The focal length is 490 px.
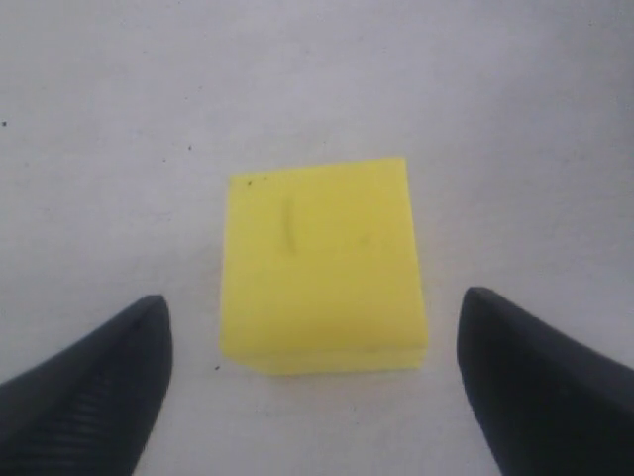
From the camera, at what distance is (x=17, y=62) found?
0.291 m

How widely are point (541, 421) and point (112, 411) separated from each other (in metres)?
0.071

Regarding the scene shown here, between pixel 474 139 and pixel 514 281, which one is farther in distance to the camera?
pixel 474 139

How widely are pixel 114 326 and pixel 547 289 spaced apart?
0.164 metres

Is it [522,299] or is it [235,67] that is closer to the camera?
[522,299]

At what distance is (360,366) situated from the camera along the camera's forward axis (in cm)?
17.0

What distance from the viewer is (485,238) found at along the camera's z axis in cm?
20.6

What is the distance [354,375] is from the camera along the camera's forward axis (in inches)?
7.40

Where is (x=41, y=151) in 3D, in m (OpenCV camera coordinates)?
(-0.144, -0.034, 0.259)

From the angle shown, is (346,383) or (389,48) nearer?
(346,383)

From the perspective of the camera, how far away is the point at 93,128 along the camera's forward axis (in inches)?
10.27

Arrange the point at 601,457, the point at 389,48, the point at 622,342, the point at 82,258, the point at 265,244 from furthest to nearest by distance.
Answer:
the point at 389,48, the point at 82,258, the point at 622,342, the point at 265,244, the point at 601,457

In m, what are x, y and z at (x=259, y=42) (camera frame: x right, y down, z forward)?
(-0.031, -0.097, 0.273)

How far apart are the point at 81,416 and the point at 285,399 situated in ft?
0.404

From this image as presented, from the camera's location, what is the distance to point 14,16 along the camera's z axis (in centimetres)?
31.1

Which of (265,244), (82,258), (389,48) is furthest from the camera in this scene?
(389,48)

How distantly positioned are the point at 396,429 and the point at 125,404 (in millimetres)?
116

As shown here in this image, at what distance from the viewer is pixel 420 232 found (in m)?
0.211

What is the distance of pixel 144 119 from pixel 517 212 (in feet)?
0.623

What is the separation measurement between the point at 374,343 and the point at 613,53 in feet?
0.660

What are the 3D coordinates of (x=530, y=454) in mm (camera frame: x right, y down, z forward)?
(35, 38, 80)

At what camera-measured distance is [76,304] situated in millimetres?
217

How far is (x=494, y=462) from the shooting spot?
0.093 metres
